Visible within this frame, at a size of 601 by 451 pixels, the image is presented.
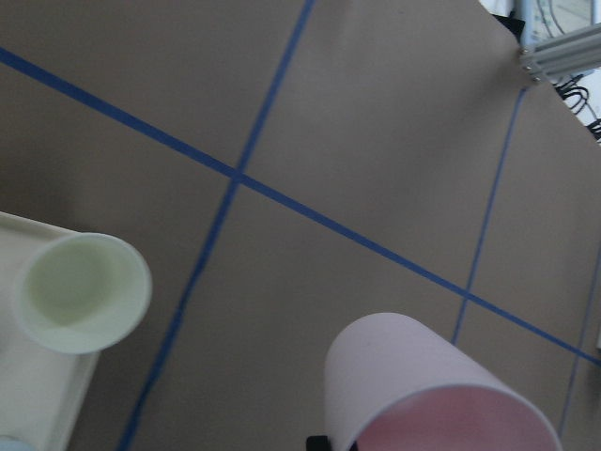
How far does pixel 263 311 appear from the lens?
44.3 cm

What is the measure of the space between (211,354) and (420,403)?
264 millimetres

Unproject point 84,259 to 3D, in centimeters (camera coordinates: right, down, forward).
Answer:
(-16.7, 2.5, 33.8)

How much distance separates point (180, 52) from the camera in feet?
1.277

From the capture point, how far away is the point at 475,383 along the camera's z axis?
14.3cm

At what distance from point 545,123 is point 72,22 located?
719 mm

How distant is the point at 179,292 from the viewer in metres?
0.393

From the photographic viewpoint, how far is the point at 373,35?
0.519m

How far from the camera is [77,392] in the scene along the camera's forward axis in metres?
0.341

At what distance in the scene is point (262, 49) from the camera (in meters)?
0.436

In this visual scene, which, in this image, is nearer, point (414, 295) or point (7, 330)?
point (7, 330)

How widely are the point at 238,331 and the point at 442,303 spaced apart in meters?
0.311

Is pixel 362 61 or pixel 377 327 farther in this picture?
pixel 362 61

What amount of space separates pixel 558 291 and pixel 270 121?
2.109 feet

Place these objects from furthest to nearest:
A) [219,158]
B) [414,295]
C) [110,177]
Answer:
[414,295], [219,158], [110,177]

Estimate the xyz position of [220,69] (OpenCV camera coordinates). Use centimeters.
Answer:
(-7.6, -15.0, 41.1)

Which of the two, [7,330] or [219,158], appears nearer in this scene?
[7,330]

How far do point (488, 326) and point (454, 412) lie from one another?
1.763ft

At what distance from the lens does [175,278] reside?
390 millimetres

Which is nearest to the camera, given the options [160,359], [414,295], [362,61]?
[160,359]

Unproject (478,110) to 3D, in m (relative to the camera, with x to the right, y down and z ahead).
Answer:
(0.259, -0.172, 0.636)

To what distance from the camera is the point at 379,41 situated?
20.66 inches

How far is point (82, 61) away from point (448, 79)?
45.7 cm
